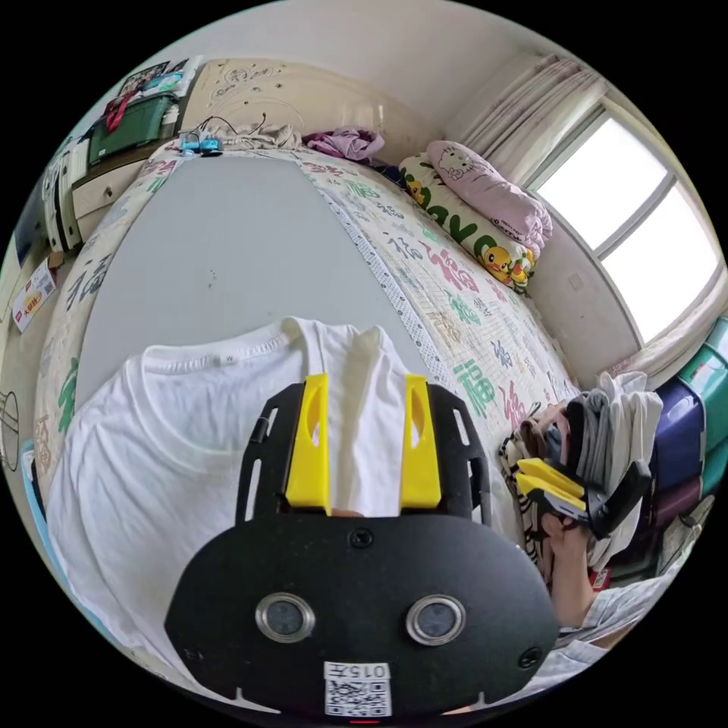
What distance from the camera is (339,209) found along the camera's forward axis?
18.83 inches

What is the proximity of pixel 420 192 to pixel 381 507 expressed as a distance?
1376 mm

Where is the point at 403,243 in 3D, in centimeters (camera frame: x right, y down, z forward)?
(10.4, -36.0, 53.1)

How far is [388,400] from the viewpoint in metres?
0.25

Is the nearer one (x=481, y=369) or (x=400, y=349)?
(x=400, y=349)

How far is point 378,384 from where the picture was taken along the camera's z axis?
251mm

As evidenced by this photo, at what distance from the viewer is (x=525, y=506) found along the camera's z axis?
28.0cm

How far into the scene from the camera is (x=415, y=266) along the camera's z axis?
1.582 ft

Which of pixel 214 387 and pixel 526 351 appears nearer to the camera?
pixel 214 387

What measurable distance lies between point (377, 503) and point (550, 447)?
0.35 metres

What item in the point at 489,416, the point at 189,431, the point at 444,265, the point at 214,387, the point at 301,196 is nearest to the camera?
the point at 189,431

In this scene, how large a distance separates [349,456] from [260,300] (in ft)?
0.70

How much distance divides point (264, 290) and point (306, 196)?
410 millimetres

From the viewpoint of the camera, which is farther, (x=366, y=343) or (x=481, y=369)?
(x=481, y=369)

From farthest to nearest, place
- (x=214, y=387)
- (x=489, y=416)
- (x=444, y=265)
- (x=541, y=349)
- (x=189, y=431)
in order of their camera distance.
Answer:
(x=541, y=349)
(x=444, y=265)
(x=489, y=416)
(x=214, y=387)
(x=189, y=431)

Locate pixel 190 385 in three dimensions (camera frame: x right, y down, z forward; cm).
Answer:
(-16.6, 1.4, 16.1)

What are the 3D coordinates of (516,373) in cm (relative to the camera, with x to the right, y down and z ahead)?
(39.7, 0.6, 47.9)

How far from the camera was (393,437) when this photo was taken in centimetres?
22.6

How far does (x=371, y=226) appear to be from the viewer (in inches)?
19.85

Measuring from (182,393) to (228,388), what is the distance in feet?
0.16

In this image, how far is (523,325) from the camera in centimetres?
74.1

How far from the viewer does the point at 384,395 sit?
24.7 cm

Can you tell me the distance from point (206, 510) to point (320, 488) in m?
0.15
